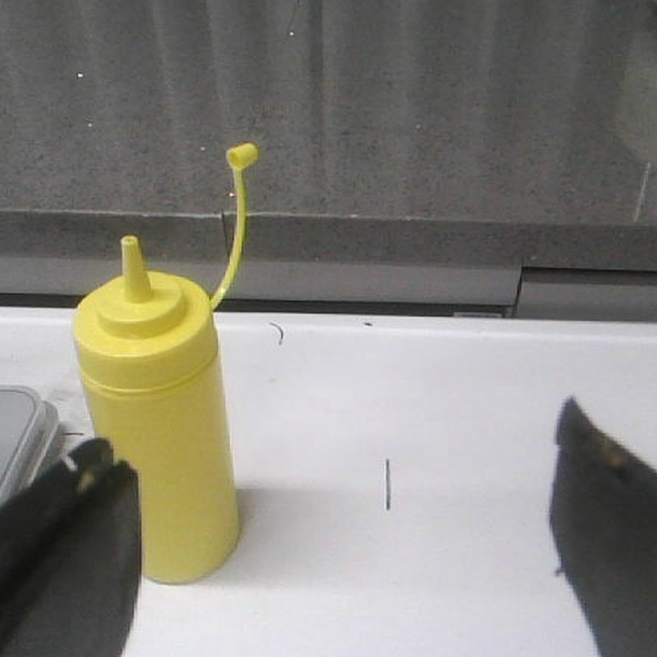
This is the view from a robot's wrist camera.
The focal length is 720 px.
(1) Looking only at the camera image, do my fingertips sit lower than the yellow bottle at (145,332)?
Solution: yes
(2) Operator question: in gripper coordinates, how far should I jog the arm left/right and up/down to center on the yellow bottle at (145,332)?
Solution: left 8 cm, then down 5 cm
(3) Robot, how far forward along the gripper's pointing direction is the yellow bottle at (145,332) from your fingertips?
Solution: approximately 18 cm
